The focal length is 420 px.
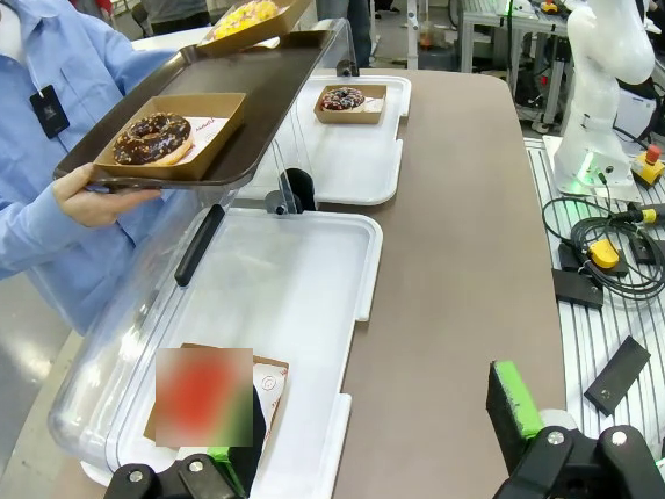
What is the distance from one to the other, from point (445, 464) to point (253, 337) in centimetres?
27.9

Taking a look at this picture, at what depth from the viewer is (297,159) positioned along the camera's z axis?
0.727 meters

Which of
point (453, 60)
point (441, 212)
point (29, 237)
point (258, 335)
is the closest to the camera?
point (29, 237)

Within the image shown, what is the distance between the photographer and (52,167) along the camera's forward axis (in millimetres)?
507

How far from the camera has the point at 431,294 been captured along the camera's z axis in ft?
1.795

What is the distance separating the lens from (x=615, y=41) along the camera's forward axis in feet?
1.931

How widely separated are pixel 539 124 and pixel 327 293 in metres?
2.349

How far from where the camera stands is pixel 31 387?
4.650 feet

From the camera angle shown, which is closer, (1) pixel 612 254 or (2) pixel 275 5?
(2) pixel 275 5

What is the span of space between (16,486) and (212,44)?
5.614 feet

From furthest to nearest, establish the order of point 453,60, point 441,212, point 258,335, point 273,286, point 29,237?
point 453,60, point 441,212, point 273,286, point 258,335, point 29,237

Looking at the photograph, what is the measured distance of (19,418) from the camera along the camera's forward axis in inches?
51.70

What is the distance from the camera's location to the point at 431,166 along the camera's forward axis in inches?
28.68

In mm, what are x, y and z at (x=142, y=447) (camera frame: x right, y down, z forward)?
(-217, 223, 407)

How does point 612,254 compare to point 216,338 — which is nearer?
point 216,338

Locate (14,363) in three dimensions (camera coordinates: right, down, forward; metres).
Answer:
(-1.476, 0.519, 1.502)

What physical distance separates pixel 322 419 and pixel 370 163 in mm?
460

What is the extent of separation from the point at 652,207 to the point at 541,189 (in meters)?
0.276

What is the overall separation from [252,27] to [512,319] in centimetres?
50.0

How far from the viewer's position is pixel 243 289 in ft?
1.880

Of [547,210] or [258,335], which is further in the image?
[547,210]

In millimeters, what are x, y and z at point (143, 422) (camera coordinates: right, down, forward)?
(-223, 203, 431)

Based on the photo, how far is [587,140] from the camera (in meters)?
0.801
